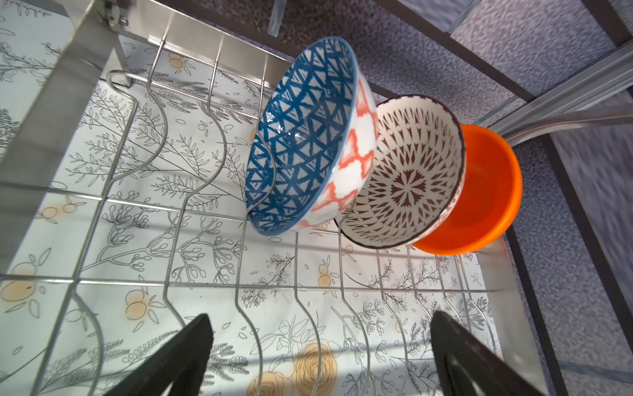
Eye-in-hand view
pre-approach TCP alignment for the bowl @ column 317, row 122 (inches; count right and up as positive): (-0.1, 2.3)
remaining stroke from the jaw tips to the bowl @ column 317, row 122 (inches): 5.1
